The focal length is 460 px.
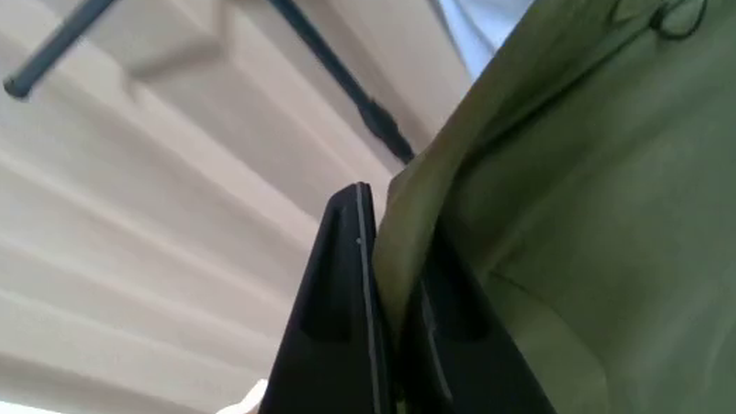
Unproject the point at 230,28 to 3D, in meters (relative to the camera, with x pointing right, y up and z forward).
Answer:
(-0.176, 0.227, 0.580)

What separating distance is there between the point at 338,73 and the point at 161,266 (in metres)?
0.585

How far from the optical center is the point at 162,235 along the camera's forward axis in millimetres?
819

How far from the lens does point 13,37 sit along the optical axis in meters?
0.515

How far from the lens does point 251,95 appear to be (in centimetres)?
66.5

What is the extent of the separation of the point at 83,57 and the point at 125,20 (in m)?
0.072

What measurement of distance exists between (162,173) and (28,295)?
0.426 metres

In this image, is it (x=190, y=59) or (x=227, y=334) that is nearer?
(x=190, y=59)

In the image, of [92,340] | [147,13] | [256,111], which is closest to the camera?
[147,13]

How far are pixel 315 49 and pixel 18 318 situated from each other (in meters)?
0.885

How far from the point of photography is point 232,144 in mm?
719

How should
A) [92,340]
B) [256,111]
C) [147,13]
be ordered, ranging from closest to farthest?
1. [147,13]
2. [256,111]
3. [92,340]

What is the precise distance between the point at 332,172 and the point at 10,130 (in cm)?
47.8

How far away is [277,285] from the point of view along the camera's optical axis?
1.017m

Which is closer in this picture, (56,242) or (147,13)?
(147,13)

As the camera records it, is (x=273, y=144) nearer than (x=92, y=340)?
Yes

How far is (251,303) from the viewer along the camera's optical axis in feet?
3.428

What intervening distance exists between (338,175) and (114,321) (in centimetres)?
61.3

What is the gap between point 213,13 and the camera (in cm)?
56.2

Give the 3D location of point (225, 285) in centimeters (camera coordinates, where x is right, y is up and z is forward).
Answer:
(-30.7, -16.8, 97.1)

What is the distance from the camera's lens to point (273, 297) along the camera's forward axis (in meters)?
1.052

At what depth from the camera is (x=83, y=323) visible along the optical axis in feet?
3.134

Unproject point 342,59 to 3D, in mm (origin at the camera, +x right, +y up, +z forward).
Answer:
(-37, 213, 667)
